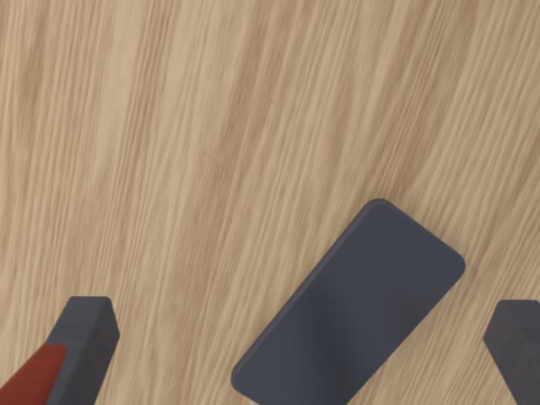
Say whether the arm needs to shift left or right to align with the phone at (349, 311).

Right, I think.

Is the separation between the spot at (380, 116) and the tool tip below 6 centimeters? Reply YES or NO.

NO

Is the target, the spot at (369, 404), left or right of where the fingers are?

Looks like right.

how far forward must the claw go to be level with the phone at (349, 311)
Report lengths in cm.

8.9 centimeters ahead.

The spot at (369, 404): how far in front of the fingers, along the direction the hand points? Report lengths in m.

Around 0.076 meters forward.

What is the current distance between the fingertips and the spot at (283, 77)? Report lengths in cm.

About 13.7 centimeters from the spot at (283, 77).

